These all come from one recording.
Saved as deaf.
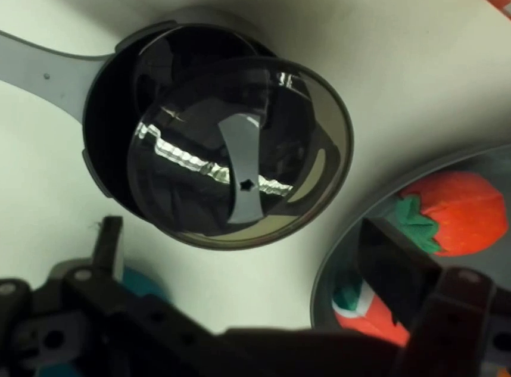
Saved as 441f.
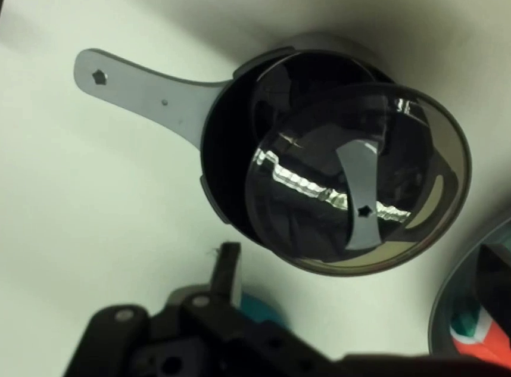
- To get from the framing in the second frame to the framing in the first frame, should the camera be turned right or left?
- Right.
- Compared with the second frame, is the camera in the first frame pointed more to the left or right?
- Right.
